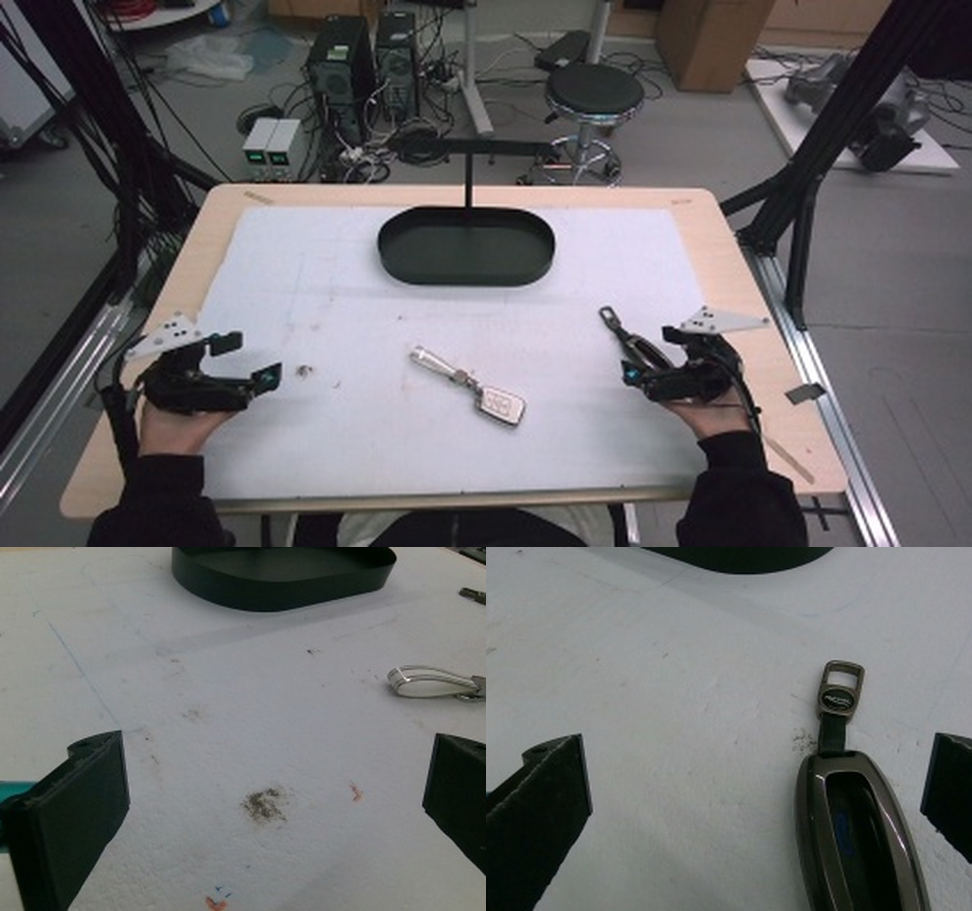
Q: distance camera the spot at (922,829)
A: 14.6 centimetres
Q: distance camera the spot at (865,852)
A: 13.2 centimetres
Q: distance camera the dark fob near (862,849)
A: 13.4 centimetres
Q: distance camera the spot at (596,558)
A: 30.1 centimetres
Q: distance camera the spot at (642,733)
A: 18.4 centimetres
